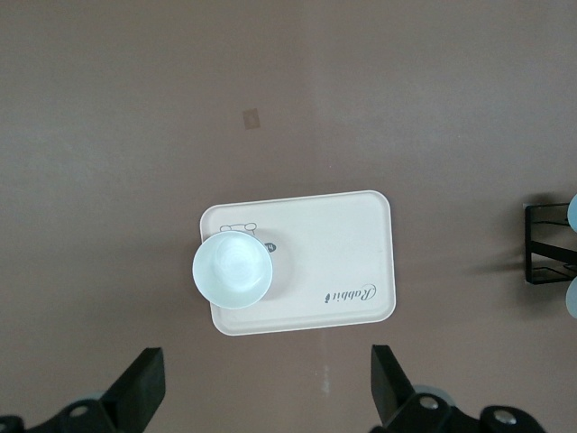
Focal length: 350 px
Q1. What's the camera's distance to the surface at (151, 103)? Report lengths in m. Leave out the unit.
A1. 0.543

Q2. What's the camera's distance to the surface at (524, 179)? Report lengths in m. Leave out the unit.
A2. 0.560

Q3. What's the camera's distance to the surface at (212, 73)? Report lengths in m. Leave out the unit.
A3. 0.538

Q4. What's the camera's distance to the surface at (532, 173)? Report lengths in m. Leave out the unit.
A4. 0.559

